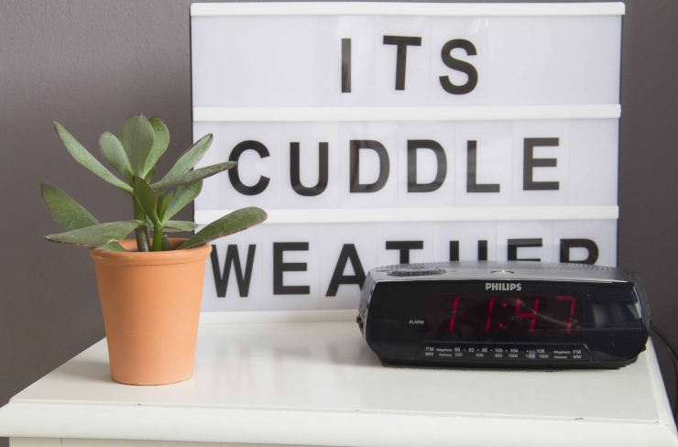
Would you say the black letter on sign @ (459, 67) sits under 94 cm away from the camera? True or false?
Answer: True
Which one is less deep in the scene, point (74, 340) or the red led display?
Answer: The red led display
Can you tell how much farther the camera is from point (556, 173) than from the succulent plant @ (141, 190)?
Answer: 16.8 cm
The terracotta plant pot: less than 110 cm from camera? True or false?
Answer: True
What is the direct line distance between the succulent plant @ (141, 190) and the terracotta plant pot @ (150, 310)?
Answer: 7.2 cm
